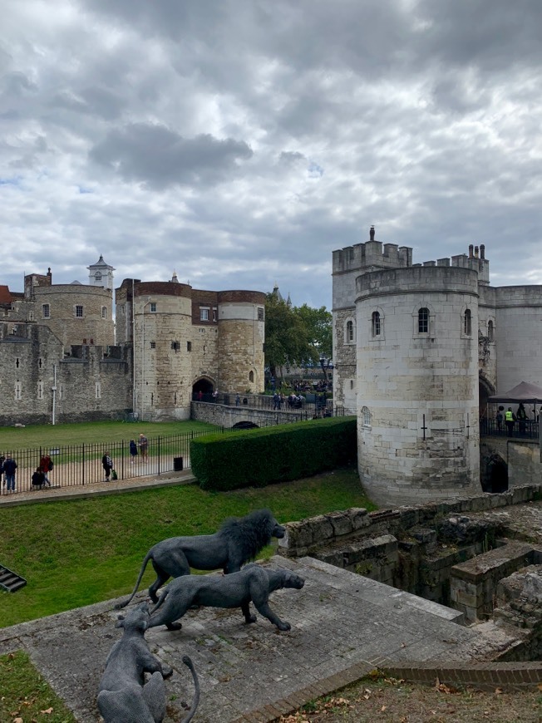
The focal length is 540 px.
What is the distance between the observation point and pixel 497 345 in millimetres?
27906

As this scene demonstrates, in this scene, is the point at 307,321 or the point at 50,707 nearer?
the point at 50,707

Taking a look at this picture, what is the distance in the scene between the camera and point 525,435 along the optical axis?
22672 millimetres

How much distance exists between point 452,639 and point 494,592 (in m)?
3.52

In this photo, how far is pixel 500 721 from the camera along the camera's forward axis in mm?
5395

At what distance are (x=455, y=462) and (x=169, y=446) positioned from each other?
13971 millimetres

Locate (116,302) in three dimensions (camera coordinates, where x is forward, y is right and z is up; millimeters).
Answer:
(42906, -12272, 4730)

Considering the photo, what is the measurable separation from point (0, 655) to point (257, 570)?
11.5 feet

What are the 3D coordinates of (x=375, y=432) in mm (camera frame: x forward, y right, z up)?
(20719, 4009, -2731)

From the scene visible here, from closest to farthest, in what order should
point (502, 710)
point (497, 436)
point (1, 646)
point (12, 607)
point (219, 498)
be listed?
point (502, 710) < point (1, 646) < point (12, 607) < point (219, 498) < point (497, 436)

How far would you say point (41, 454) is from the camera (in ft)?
70.6

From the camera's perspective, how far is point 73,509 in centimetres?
1650

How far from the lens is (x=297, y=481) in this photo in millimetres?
21766

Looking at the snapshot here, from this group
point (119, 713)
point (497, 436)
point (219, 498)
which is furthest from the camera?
point (497, 436)

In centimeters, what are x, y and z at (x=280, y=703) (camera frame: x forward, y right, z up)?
(593, 11, -376)

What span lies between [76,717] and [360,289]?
1812cm

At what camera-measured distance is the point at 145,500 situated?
1792 cm

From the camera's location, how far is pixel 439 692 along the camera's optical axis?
618 cm

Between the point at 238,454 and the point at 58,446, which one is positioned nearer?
the point at 238,454

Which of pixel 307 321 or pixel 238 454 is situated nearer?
pixel 238 454

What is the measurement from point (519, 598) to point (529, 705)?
279cm

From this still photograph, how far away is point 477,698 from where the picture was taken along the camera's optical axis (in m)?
6.05

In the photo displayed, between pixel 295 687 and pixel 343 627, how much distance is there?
1.73m
